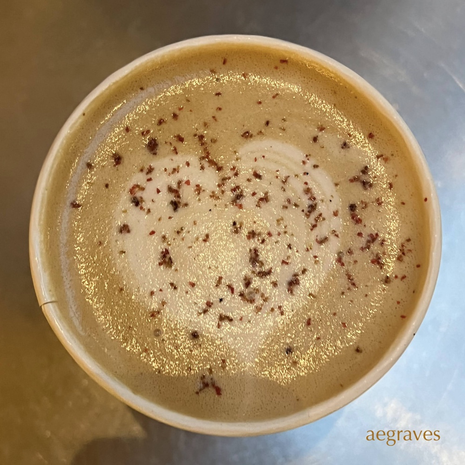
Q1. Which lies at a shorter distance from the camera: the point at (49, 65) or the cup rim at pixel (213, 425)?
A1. the cup rim at pixel (213, 425)

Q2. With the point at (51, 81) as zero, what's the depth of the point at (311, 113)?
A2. about -0.022m

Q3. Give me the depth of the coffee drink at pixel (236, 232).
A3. about 0.113m

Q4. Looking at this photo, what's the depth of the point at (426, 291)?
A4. about 0.104m

